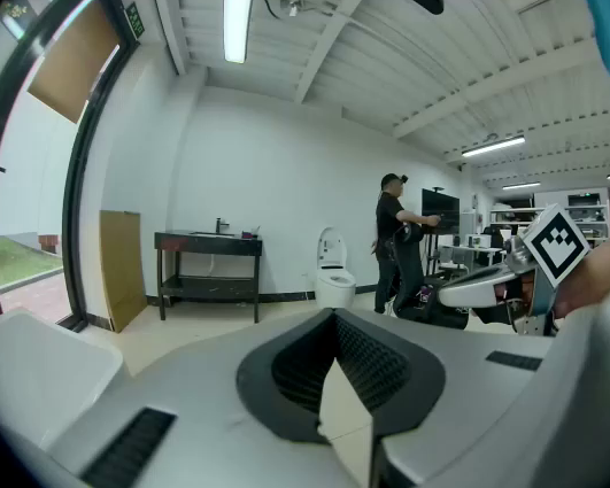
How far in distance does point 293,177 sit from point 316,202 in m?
0.45

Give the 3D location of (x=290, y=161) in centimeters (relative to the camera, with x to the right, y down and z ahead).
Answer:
(-21.1, -105.1, 206.6)

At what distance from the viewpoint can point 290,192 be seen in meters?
2.12

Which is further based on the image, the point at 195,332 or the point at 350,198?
the point at 350,198

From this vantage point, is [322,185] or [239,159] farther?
[322,185]

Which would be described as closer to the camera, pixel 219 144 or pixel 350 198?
pixel 219 144

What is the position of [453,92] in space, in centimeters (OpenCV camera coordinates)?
(192.9, -198.8, 125.3)

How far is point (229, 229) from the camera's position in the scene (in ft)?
6.57

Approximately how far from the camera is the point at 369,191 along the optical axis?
242.3 centimetres

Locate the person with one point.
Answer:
(393, 239)

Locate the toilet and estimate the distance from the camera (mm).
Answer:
(332,273), 2055 mm

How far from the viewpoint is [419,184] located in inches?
107.28

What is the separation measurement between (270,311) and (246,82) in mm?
3015

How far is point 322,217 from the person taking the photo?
2.28 meters

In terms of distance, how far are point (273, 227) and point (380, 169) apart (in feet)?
6.25

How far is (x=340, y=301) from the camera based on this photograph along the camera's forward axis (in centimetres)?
184.1

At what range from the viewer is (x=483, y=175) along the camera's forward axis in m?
3.15

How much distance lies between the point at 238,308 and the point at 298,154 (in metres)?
2.05

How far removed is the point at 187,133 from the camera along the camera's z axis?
1.68 meters

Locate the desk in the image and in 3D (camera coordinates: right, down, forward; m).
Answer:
[209, 264], at (-1.126, 0.261, 1.977)
